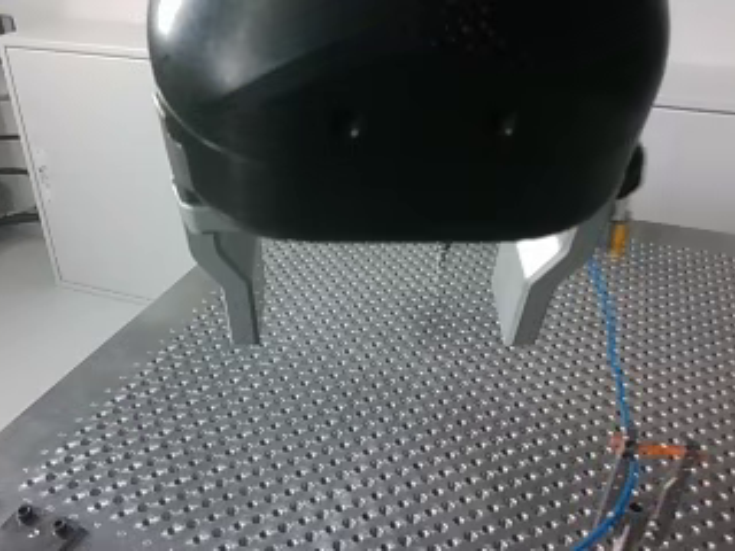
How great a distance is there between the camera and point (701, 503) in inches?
19.90

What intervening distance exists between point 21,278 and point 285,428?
1835 mm

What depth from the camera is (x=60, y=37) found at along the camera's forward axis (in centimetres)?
165.2

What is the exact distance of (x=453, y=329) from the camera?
0.691m

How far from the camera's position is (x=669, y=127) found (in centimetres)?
126.4

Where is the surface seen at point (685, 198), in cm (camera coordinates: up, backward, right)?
(13.8, -130.4, 57.3)

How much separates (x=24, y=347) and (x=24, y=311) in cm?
19.0

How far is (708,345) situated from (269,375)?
414mm

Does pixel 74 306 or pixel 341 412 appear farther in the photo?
pixel 74 306

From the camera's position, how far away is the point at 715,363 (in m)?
0.654

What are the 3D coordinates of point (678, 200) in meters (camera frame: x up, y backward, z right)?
(0.135, -1.309, 0.563)

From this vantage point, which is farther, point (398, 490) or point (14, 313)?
point (14, 313)

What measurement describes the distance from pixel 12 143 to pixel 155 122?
30.59 inches

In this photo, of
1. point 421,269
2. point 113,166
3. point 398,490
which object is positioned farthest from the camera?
point 113,166

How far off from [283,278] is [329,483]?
1.007 ft

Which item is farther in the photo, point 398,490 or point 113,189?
point 113,189

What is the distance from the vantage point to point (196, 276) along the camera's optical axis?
2.519 ft

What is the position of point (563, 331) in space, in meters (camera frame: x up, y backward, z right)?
(-0.055, -0.694, 0.192)

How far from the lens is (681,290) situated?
76.7cm

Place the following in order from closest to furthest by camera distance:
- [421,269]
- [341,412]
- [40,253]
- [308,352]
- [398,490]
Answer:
1. [398,490]
2. [341,412]
3. [308,352]
4. [421,269]
5. [40,253]

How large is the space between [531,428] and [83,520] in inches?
13.62

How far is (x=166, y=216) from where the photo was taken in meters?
1.774

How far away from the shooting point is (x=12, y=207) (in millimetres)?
2270
